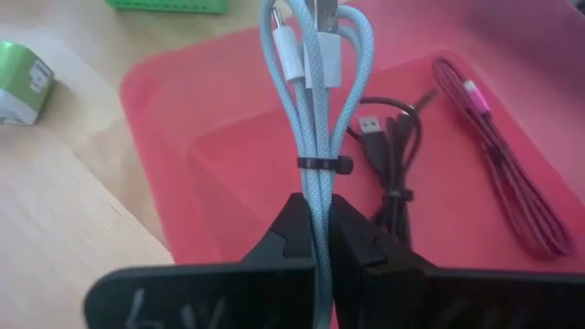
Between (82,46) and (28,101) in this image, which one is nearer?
(28,101)

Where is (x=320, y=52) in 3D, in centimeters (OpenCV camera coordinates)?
(0.9, -3.6, 9.6)

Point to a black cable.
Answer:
[388,137]

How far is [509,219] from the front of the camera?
0.20 m

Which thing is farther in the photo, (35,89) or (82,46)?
(82,46)

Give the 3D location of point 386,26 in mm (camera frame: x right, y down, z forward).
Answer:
(82, -119, 257)

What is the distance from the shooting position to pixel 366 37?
10.3cm

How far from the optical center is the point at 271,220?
0.597ft

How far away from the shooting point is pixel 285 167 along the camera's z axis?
0.20 metres

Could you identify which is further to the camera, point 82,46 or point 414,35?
point 414,35

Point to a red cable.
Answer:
[507,174]

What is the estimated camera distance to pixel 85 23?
22.7 cm

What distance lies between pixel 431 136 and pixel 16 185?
27.2cm

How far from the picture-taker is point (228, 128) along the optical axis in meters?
0.20

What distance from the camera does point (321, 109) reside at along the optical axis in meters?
0.10

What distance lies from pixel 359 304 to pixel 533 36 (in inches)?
9.19

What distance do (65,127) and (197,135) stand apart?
0.09 meters

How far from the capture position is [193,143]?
0.648ft

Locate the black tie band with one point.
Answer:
[322, 164]

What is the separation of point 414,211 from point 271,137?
107mm
